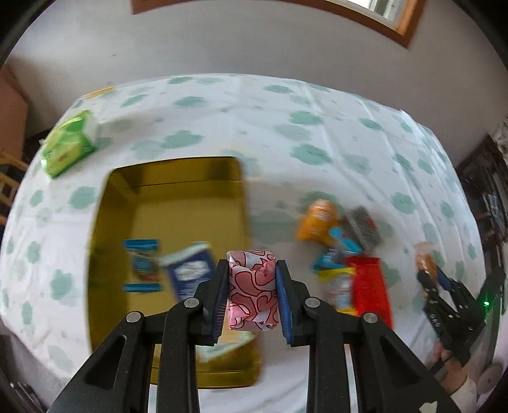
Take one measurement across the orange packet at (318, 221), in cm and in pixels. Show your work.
Physical size ≈ 5.1 cm
Endpoints: (314, 242), (324, 199)
Size in the image = sqrt((324 - 314)^2 + (242 - 199)^2) = 44 px
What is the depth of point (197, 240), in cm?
22.3
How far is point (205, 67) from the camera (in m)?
0.87
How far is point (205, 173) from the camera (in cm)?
23.7
